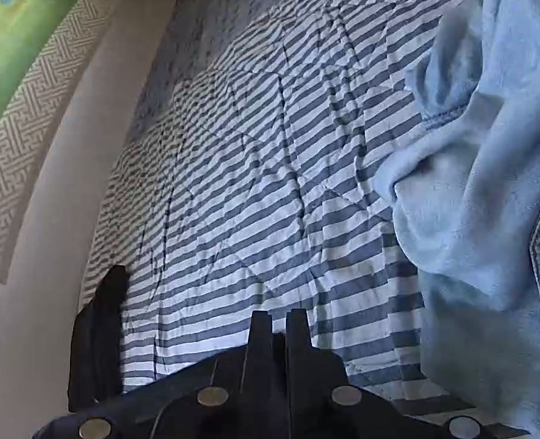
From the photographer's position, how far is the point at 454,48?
16.4 cm

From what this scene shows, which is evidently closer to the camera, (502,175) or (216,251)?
(502,175)

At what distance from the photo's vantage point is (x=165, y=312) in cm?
45.1

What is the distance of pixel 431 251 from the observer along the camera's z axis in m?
0.141

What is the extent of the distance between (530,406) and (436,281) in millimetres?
82

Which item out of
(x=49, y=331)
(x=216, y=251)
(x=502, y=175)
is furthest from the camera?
(x=49, y=331)

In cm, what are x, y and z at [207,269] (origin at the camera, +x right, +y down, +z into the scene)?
(-6.8, 5.4, 40.5)

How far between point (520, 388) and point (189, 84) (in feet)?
2.276

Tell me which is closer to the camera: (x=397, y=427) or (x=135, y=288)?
(x=397, y=427)

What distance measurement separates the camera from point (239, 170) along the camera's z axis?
1.395ft

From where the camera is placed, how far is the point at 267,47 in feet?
1.552

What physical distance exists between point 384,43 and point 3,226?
0.795m

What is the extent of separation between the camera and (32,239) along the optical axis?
2.488ft

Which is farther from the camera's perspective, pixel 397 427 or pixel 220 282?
pixel 220 282

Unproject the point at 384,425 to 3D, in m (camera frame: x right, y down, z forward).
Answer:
(0.023, 0.041, 0.065)

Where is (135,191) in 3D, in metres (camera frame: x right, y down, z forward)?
(-0.274, -0.058, 0.732)

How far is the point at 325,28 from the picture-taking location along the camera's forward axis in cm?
38.1

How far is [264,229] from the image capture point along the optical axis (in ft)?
1.140

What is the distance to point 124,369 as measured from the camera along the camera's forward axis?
0.504 metres

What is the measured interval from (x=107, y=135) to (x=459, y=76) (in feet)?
3.339

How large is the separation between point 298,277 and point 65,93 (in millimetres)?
921

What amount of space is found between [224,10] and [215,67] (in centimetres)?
27.3

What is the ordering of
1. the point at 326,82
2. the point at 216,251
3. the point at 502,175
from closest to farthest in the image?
the point at 502,175 < the point at 326,82 < the point at 216,251
